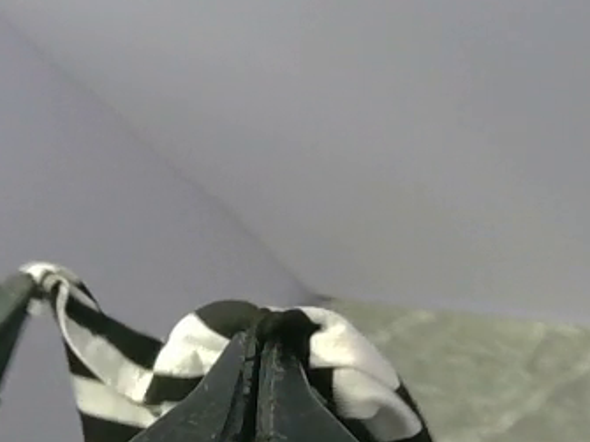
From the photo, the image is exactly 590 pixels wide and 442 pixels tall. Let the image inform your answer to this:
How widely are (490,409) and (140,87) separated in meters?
0.507

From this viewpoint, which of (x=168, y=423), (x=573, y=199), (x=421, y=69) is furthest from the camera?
(x=573, y=199)

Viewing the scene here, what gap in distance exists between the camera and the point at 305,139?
2.248ft

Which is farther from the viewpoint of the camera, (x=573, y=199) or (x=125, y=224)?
(x=125, y=224)

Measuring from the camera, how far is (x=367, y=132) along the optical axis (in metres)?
0.621

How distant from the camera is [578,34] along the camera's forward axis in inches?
16.73

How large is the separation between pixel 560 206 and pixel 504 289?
0.182 meters

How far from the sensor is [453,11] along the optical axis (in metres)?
0.457

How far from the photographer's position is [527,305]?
2.430 feet

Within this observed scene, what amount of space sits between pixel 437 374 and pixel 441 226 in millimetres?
193

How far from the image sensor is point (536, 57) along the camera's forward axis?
17.94 inches

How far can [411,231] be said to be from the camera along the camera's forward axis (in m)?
0.731

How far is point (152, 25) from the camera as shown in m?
0.644

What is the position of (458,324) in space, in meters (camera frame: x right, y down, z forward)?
(0.193, 0.123, 0.812)

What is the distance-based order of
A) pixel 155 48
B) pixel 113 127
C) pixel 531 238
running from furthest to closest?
pixel 113 127 > pixel 155 48 > pixel 531 238

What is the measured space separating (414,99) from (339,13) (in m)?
0.091

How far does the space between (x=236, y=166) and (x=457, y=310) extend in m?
0.313

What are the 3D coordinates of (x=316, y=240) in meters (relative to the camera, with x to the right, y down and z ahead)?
(0.026, 0.025, 0.877)

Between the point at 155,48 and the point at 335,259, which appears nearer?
the point at 155,48

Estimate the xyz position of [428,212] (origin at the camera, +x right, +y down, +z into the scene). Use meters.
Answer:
(0.131, -0.008, 0.683)

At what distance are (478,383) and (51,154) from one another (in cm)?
54.8

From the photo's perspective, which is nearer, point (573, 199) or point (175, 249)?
point (573, 199)

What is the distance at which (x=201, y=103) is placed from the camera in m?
0.723
